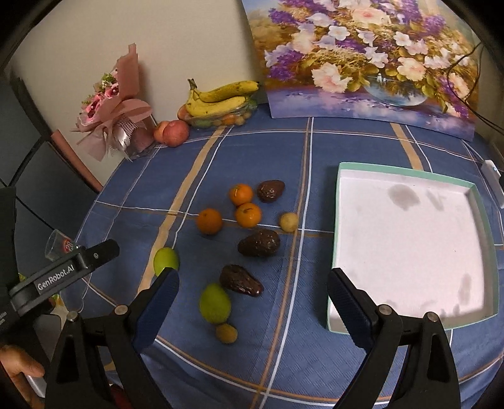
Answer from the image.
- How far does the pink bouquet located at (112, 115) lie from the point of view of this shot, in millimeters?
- 345 millimeters
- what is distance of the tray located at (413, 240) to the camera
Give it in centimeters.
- 19.4 centimeters
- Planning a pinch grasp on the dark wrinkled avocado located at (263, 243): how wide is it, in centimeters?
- 3.2 centimeters
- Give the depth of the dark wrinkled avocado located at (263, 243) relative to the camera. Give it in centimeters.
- 23.1 centimeters
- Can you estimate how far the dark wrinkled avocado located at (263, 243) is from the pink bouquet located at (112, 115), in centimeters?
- 47.7 centimeters
